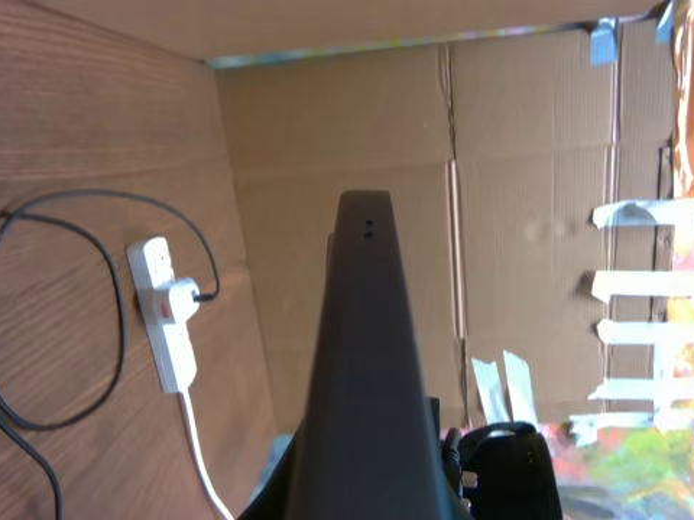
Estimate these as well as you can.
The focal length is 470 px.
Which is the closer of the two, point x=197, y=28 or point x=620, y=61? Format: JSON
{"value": "point x=197, y=28"}
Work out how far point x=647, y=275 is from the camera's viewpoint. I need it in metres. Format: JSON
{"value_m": 0.898}
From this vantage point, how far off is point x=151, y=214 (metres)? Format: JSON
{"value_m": 0.642}
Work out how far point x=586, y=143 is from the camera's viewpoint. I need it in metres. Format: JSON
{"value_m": 0.850}
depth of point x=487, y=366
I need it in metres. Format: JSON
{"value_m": 0.981}
